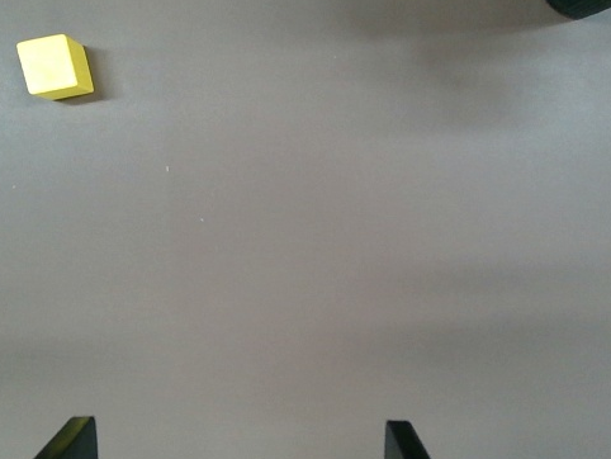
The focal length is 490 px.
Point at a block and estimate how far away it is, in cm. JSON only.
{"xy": [53, 61], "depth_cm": 47.0}
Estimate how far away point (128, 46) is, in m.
0.517
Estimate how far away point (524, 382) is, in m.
0.600
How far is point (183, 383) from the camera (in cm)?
59.5
